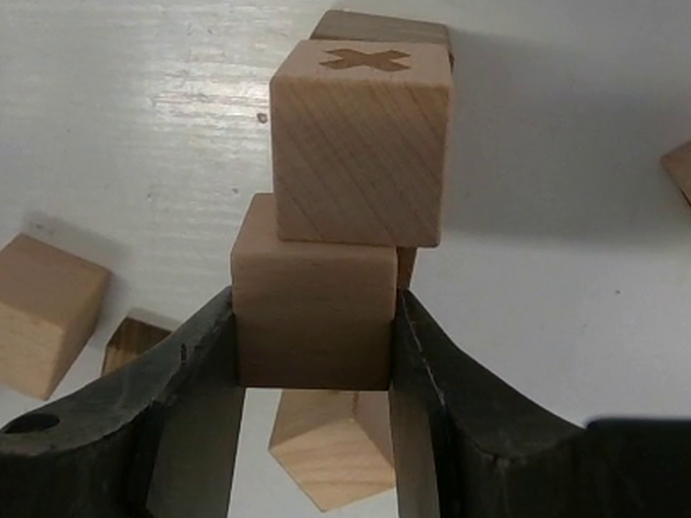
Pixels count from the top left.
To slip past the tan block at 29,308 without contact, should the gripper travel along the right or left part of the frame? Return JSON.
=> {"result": "right"}
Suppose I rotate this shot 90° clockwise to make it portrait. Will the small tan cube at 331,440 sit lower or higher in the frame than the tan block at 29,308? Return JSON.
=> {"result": "lower"}
